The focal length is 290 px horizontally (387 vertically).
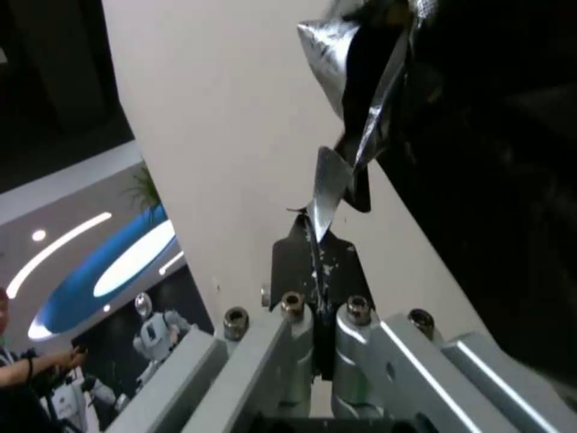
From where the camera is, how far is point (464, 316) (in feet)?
1.24

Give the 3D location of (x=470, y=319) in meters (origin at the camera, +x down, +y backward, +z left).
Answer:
(0.095, -0.368, -0.226)

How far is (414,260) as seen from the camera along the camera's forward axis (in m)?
0.41

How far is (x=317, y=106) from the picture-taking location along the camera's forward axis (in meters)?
0.44

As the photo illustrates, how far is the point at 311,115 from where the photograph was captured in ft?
1.52

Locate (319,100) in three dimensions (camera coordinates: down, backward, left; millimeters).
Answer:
(-131, -437, -42)

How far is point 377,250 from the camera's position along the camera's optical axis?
1.500 ft

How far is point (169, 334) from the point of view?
9.964ft

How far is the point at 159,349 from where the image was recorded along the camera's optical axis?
2937 mm

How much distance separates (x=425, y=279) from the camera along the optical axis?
0.41m

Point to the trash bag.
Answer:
(337,156)
